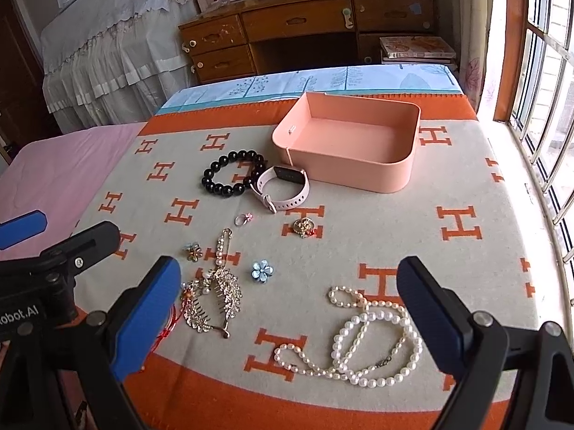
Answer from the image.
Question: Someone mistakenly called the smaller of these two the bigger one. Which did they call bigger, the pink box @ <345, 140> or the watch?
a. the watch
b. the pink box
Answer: a

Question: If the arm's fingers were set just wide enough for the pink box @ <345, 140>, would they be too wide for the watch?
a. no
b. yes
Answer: b

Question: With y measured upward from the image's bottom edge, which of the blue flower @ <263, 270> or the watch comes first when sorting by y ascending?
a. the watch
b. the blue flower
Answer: b

